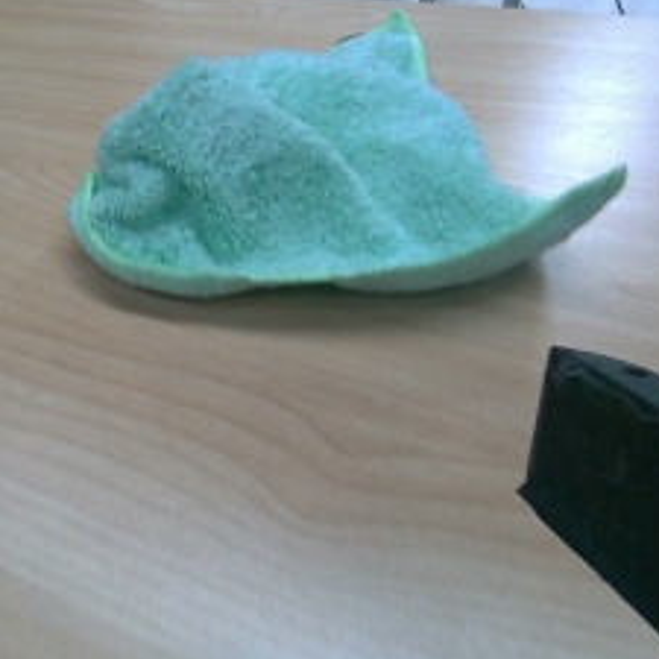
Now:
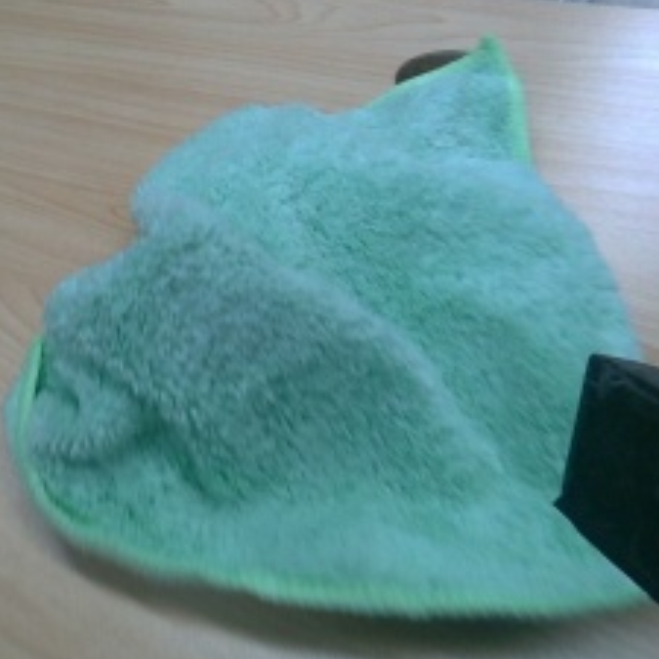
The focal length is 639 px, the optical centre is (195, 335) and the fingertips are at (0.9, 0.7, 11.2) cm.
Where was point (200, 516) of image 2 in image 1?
[208, 263]
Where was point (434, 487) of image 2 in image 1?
[362, 246]
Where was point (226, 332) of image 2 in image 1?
[225, 132]
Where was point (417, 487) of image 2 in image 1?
[351, 247]
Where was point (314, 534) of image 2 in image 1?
[284, 271]
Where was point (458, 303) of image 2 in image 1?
[374, 142]
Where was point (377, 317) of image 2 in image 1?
[322, 137]
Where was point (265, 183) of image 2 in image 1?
[244, 77]
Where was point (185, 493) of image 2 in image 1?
[199, 246]
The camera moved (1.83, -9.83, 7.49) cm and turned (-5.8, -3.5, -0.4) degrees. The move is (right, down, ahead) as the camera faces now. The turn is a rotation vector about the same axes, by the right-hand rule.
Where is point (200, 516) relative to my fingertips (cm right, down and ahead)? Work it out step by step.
Match in image 1: (208, 263)
Lens distortion: small
Corrected for the turn = (208, 263) rotated by (5.8, 3.5, 0.4) degrees = (248, 196)
Disparity in y = 196 - 516 = -320 px
Pixels from centre = 196 - 335 = -139 px
Depth = (focal length * move down - pixels from centre * move ahead) / disparity = (639 * (-9.83) - (-139) * 7.49) / (-320) = (-6281.37 - (-1041.11)) / (-320) = -5240.26 / (-320) = 16.4 cm
Right of the camera = (x - centre x) * depth / focal length = (200 - 195) * 16.4 / 639 = 0.1 cm
Down from the camera = (y - centre y) * depth / focal length = (516 - 335) * 16.4 / 639 = 4.6 cm
Offset = (right, down, depth) - fingertips = (0.1, 4.6, 16.4) - (0.9, 0.7, 11.2) = (-0.8, 3.9, 5.2) cm
If I closed now, would that point be between the fingertips? no
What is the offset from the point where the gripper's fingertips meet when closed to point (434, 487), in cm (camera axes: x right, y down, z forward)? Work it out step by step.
Match in image 1: (362, 246)
Lens distortion: small
Corrected for the turn = (362, 246) rotated by (5.8, 3.5, 0.4) degrees = (409, 178)
Disparity in y = 178 - 487 = -309 px
Pixels from centre = 178 - 335 = -157 px
Depth = (focal length * move down - pixels from centre * move ahead) / disparity = (639 * (-9.83) - (-157) * 7.49) / (-309) = (-6281.37 - (-1175.93)) / (-309) = -5105.44 / (-309) = 16.5 cm
Right of the camera = (x - centre x) * depth / focal length = (434 - 195) * 16.5 / 639 = 6.2 cm
Down from the camera = (y - centre y) * depth / focal length = (487 - 335) * 16.5 / 639 = 3.9 cm
Offset = (right, down, depth) - fingertips = (6.2, 3.9, 16.5) - (0.9, 0.7, 11.2) = (5.3, 3.2, 5.3) cm
If I closed now, would that point be between the fingertips? no
